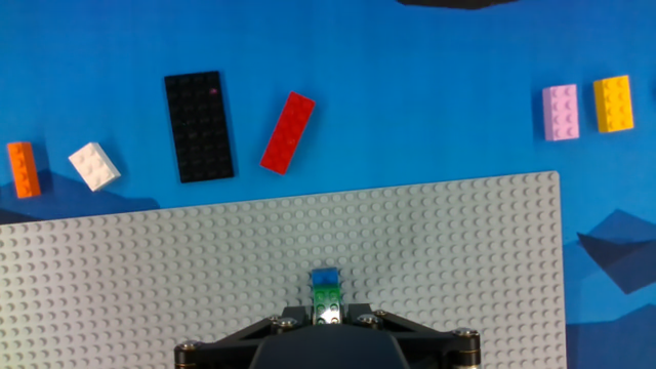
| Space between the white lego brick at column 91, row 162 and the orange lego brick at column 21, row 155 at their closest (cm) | 2.3 |
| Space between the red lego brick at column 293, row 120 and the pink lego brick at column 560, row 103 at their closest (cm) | 13.9 |
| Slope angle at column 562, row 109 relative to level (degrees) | 2 |
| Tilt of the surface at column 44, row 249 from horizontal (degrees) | 2 |
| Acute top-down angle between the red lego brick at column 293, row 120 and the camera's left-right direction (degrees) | 66 |
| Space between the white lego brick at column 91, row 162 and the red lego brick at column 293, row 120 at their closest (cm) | 8.3 |
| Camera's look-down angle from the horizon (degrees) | 85 |
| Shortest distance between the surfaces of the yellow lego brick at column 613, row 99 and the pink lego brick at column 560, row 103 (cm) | 1.3 |
